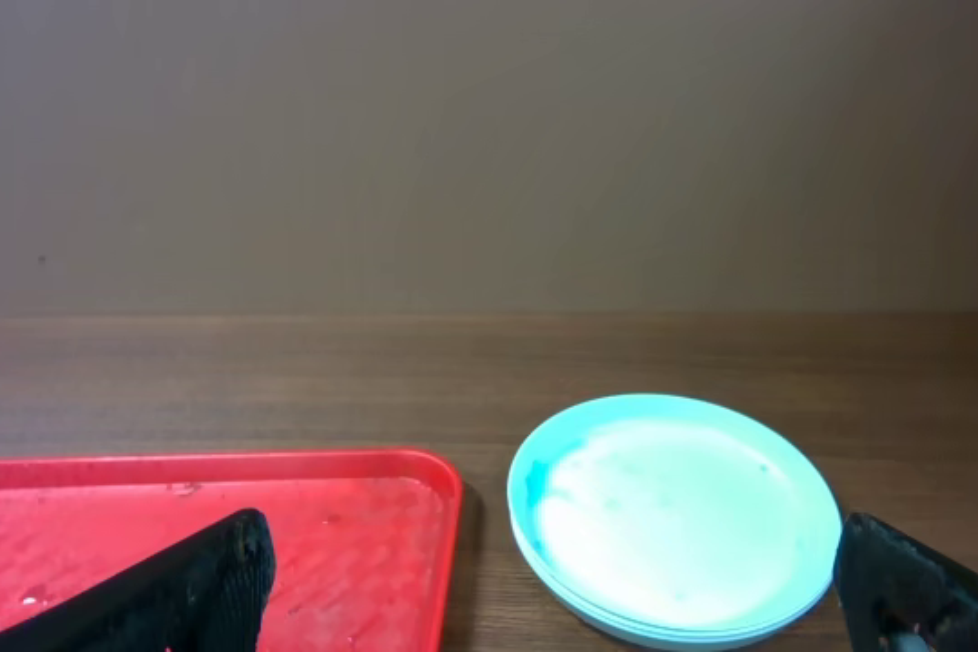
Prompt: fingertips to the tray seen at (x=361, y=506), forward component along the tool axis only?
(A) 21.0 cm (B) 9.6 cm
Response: A

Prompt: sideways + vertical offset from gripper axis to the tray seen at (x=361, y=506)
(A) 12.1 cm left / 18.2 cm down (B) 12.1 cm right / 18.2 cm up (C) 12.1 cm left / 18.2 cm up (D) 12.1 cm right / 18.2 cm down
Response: A

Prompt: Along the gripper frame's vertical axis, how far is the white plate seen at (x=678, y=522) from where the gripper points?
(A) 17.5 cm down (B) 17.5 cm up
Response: A

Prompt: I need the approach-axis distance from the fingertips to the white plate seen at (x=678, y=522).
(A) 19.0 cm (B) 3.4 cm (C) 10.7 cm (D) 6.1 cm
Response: A

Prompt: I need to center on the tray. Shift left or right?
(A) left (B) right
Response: A

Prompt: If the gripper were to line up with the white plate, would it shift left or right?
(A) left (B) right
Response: B

